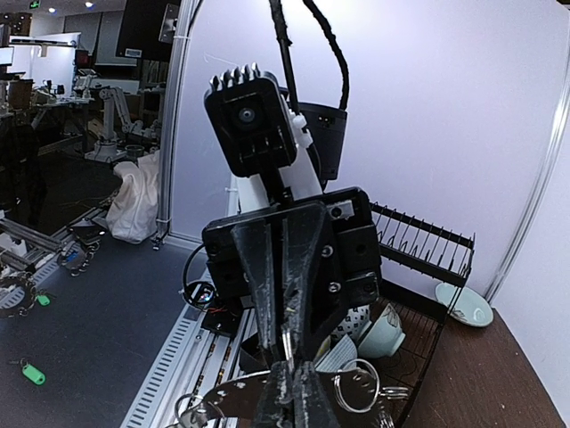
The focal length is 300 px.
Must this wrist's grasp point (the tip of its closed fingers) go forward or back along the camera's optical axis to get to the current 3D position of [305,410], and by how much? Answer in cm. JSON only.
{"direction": "back", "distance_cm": 2.8}

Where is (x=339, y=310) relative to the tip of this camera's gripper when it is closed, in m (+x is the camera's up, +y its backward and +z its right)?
(0.003, -0.060, 0.025)

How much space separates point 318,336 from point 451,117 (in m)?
0.70

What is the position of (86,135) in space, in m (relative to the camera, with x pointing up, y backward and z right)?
(1.042, -3.403, -2.750)

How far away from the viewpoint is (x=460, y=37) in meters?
0.56

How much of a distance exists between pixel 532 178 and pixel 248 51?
83.5 centimetres

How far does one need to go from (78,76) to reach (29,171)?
7.986ft

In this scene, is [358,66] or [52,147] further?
[52,147]

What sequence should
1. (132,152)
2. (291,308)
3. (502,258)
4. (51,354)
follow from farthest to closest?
(132,152) → (502,258) → (51,354) → (291,308)

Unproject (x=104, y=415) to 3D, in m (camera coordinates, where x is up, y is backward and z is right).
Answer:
(-0.295, -0.312, -0.266)

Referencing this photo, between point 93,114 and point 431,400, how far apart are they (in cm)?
434.4

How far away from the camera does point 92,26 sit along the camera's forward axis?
3.74 meters

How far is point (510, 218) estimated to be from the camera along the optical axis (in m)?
0.72

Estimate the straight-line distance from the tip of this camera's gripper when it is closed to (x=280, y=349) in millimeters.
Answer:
11

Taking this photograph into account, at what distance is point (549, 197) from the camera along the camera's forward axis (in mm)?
627

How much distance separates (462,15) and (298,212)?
73.1 centimetres

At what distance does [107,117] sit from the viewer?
111.5 centimetres

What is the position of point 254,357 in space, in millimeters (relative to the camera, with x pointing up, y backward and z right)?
(-250, -479, -59)

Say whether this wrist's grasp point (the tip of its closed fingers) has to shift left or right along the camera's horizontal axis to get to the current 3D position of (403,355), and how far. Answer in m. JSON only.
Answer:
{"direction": "right", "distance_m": 0.227}

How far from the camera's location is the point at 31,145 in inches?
57.80

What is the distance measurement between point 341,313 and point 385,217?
21.99 inches

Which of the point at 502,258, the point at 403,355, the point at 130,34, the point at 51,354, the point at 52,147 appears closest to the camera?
the point at 51,354

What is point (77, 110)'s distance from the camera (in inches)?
128.79

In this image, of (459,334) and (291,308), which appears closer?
(291,308)

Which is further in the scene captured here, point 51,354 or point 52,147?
point 52,147

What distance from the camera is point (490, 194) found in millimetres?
703

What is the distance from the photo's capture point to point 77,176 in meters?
2.62
